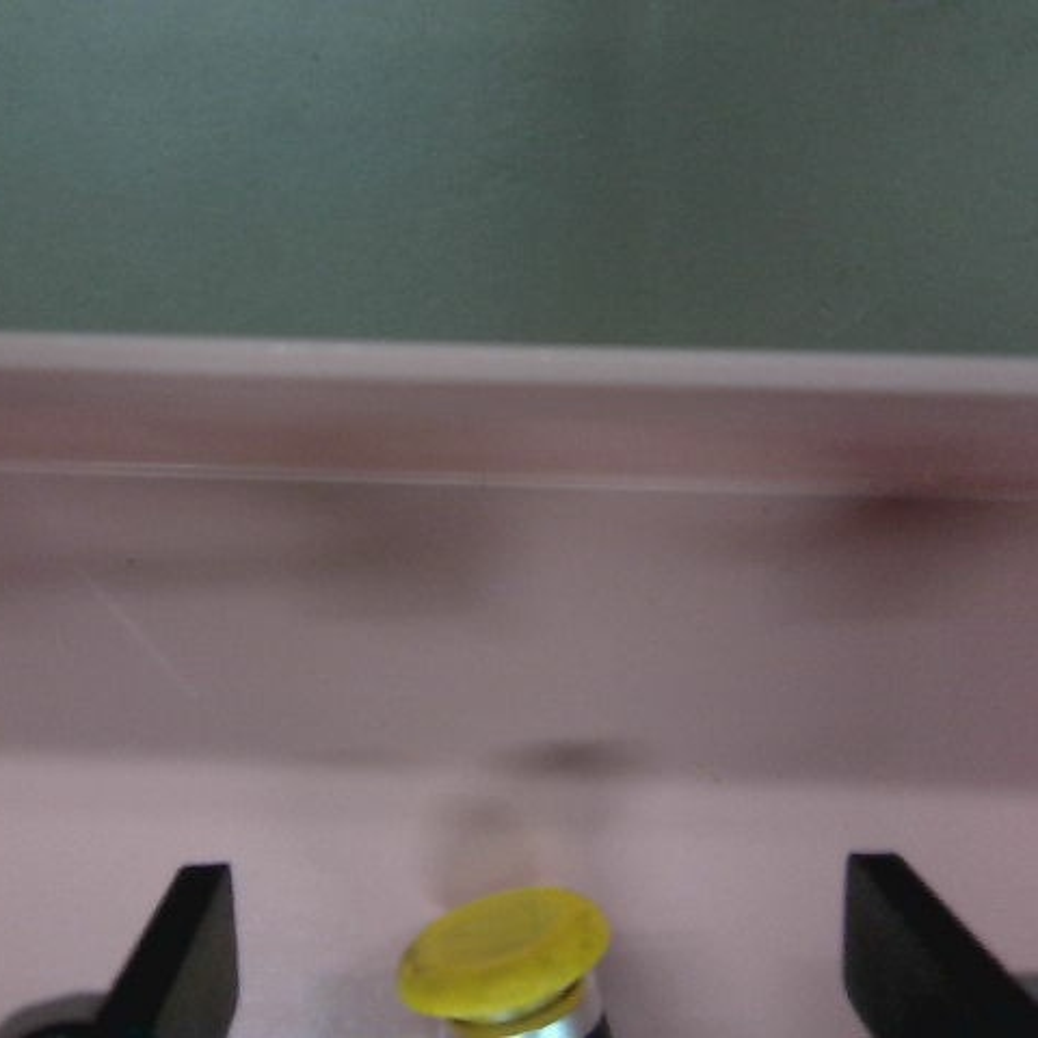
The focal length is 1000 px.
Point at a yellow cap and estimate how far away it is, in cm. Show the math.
Pixel: (504, 952)
Endpoints: (398, 987), (608, 927)
Apparent size = sqrt((608 - 398)^2 + (987 - 927)^2) = 218 px
Real size ≈ 3.8 cm
Distance from the camera = focal length * real size / apparent size = 1000 * 3.8 / 218 = 17.4 cm
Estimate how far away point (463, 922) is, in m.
0.190
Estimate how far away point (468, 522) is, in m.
0.196
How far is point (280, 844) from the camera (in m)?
0.198
